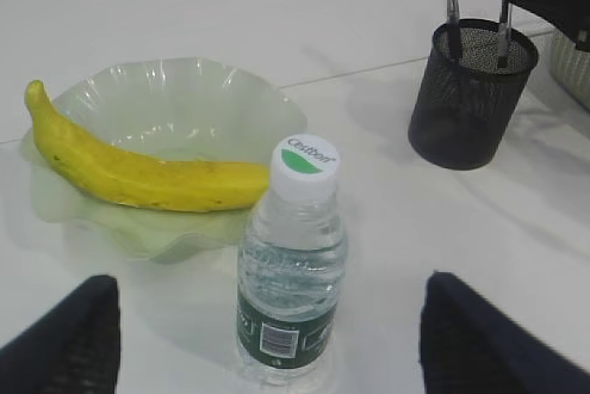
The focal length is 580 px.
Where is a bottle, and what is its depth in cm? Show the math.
Pixel: (292, 248)
Endpoints: (238, 250), (343, 271)
Size in pixels = √((343 - 238)² + (271 - 250)²) = 107 px
Physical size ≈ 5.7 cm
Distance from the camera = focal length · physical size / size in pixels = 580 · 5.7 / 107 = 30.9 cm
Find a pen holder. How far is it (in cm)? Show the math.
Pixel: (467, 99)
Endpoints: (424, 73), (512, 114)
Size in pixels = √((512 - 424)² + (114 - 73)²) = 97 px
Physical size ≈ 7.8 cm
Distance from the camera = focal length · physical size / size in pixels = 580 · 7.8 / 97 = 46.6 cm
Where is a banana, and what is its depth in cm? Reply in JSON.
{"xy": [123, 177], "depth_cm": 45.1}
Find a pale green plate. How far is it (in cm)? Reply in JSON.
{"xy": [177, 109], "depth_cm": 53.2}
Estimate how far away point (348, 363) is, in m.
0.39
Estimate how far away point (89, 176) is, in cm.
44.7
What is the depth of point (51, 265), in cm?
43.1
